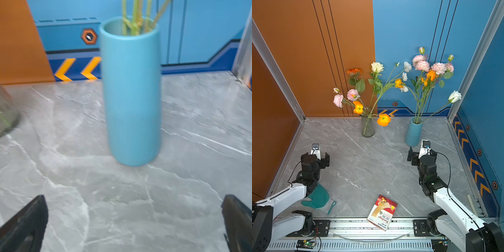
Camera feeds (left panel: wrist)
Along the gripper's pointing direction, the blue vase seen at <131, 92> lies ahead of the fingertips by 14.5 cm.
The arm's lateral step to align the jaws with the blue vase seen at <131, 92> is 0.1 cm left.
